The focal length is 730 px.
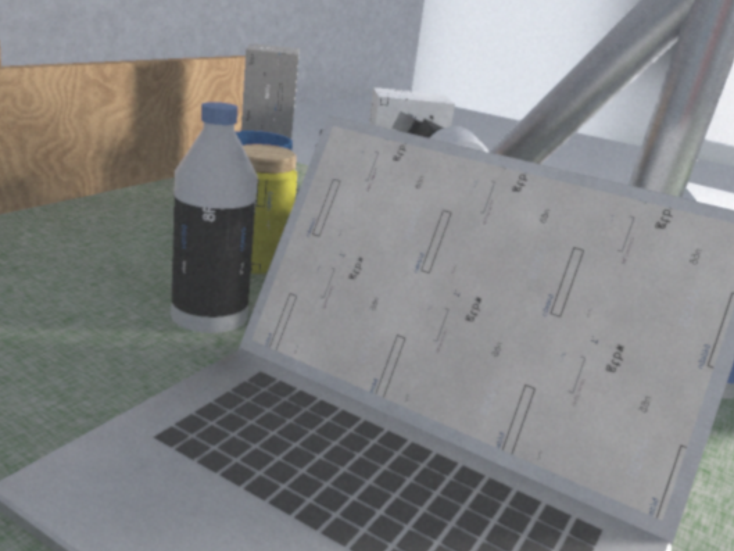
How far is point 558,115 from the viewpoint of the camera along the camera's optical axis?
63.6cm

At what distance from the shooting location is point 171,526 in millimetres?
405

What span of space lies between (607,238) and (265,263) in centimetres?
37.1

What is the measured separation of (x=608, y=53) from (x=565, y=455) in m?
0.322

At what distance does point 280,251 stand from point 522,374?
0.715 feet

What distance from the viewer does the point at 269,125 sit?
0.988 metres

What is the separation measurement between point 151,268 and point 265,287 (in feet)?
0.667

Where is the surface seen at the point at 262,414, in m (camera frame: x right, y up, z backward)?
(-0.074, -0.098, -0.514)

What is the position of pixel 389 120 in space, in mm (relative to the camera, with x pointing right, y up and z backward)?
(28, 202, -939)

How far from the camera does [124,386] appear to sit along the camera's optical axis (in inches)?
21.41

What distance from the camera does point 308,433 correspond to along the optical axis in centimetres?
50.0

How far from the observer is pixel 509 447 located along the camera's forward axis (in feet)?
1.627

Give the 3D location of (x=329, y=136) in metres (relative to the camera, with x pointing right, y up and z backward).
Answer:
(-0.031, 0.115, -0.599)

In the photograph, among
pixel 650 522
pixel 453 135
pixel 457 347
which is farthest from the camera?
pixel 453 135

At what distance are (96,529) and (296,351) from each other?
8.43 inches

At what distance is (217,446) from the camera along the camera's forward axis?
475 millimetres

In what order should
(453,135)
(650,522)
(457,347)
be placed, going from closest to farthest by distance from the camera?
(650,522), (457,347), (453,135)

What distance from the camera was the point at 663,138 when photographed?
57.3 cm

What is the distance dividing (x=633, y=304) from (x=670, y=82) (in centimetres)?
19.4

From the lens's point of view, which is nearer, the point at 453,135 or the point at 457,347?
the point at 457,347

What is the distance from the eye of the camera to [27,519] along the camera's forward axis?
15.66 inches

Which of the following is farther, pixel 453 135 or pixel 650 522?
pixel 453 135
